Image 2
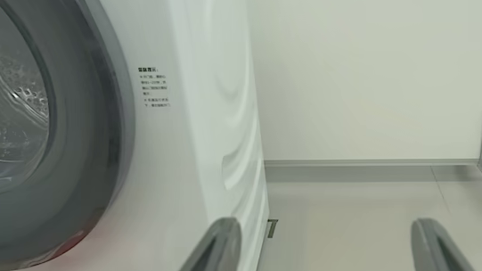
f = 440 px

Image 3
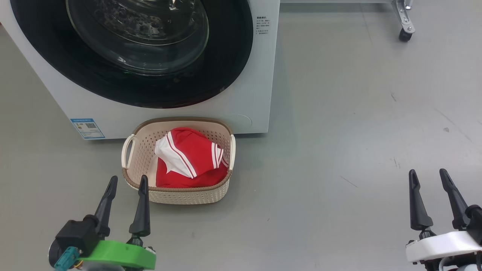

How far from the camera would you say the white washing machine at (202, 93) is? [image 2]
57.0 centimeters
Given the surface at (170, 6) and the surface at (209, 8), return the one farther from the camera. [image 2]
the surface at (209, 8)
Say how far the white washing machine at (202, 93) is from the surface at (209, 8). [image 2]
12.7 centimeters
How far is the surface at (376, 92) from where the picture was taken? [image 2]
105.3 centimeters
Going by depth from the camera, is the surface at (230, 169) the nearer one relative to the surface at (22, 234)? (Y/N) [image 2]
N
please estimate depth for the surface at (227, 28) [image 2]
73.5 centimeters
